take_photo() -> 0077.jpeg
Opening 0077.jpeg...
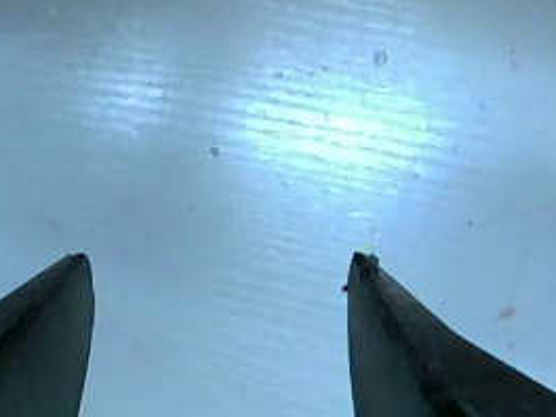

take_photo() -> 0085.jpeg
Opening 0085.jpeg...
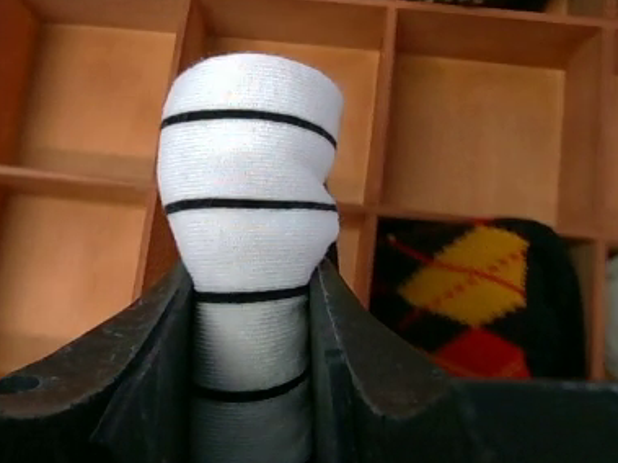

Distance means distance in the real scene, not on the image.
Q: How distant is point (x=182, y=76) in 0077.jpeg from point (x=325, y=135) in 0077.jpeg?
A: 1.9 in.
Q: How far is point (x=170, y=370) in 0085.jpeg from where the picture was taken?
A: 3.9 in.
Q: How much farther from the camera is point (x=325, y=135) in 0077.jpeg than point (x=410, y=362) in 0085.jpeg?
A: 6.4 in.
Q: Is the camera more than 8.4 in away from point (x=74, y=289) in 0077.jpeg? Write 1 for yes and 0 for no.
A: 0
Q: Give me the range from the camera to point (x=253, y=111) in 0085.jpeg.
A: 4.8 in.
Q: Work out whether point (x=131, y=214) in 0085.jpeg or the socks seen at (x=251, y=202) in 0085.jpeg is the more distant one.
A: Point (x=131, y=214) in 0085.jpeg.
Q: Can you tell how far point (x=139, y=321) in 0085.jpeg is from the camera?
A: 3.9 in.
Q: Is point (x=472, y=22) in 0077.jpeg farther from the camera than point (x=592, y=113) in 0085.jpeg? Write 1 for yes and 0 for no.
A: 0
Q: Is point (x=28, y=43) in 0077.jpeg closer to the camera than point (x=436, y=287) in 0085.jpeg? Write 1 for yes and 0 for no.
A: 0
